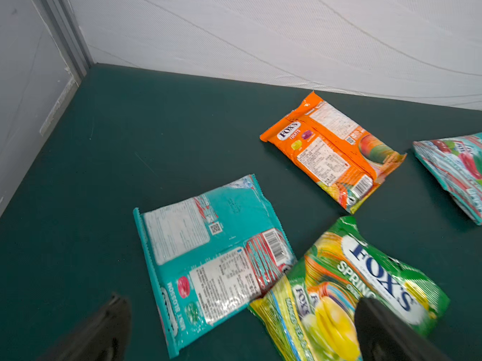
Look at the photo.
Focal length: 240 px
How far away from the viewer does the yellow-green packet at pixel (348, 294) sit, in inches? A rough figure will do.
9 inches

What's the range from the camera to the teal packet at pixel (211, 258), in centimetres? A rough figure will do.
25 centimetres

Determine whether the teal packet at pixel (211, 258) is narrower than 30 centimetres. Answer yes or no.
Yes

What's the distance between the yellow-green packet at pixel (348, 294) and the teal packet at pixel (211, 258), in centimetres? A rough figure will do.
14 centimetres

